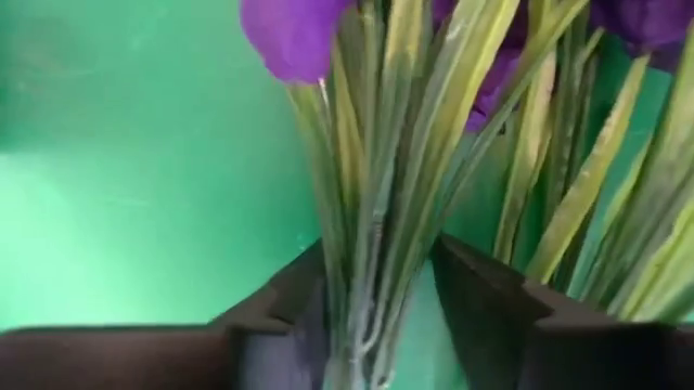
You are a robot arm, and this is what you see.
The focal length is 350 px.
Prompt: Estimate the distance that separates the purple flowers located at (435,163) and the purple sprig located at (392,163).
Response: approx. 1.1 centimetres

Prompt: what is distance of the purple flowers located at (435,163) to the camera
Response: approx. 8.9 centimetres

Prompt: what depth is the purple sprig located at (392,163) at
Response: approx. 8.9 centimetres

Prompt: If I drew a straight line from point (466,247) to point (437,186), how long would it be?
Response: approx. 1.8 centimetres

